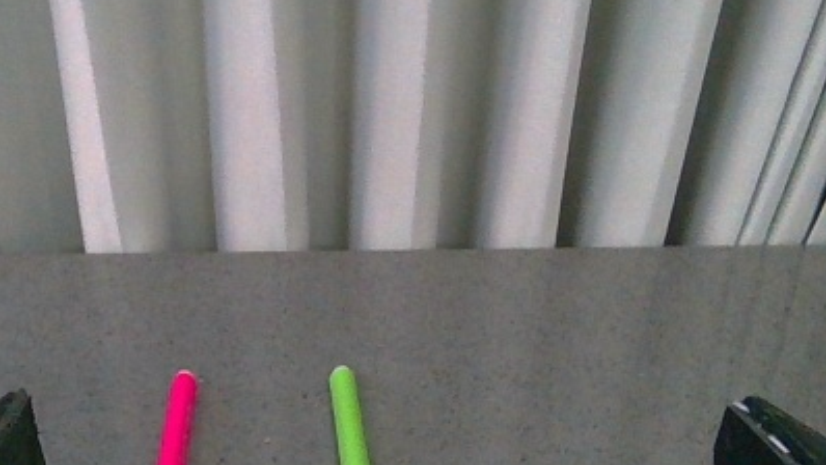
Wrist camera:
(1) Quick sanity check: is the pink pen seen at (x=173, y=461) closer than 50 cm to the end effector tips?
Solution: Yes.
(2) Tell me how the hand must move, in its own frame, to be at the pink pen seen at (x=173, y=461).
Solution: Left: 7.6 cm, down: 26.4 cm, forward: 25.2 cm.
